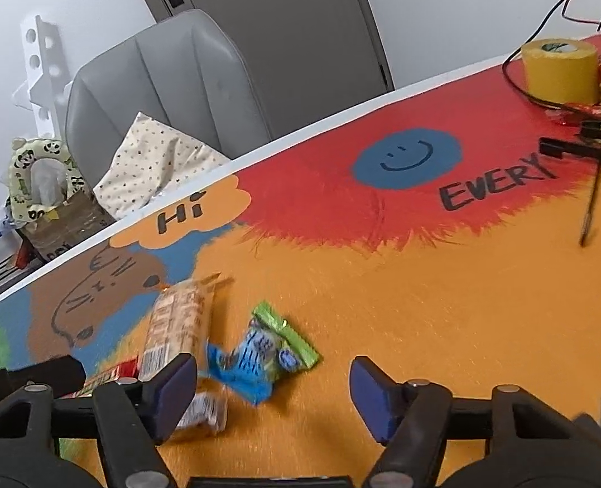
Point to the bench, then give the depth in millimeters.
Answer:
(482, 296), 208 millimeters

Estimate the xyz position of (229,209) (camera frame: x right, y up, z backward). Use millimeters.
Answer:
(-62, 31, -365)

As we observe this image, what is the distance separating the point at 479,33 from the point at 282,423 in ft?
3.785

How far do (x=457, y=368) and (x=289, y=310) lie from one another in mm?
107

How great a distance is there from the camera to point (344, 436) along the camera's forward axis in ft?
0.581

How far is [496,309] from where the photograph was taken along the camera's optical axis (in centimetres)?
19.9

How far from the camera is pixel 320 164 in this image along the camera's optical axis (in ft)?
1.209

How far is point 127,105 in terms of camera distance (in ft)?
2.872

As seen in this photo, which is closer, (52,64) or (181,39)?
(181,39)

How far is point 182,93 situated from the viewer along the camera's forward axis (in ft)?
2.880

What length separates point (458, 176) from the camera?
0.954ft

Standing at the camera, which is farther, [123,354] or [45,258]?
[45,258]

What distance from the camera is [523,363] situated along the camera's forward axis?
0.171 metres

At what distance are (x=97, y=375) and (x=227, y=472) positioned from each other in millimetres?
136

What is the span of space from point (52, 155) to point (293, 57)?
1076mm

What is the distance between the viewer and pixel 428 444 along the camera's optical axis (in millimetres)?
68

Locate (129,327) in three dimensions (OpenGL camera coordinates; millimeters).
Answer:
(-127, -62, -289)

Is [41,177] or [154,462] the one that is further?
[41,177]
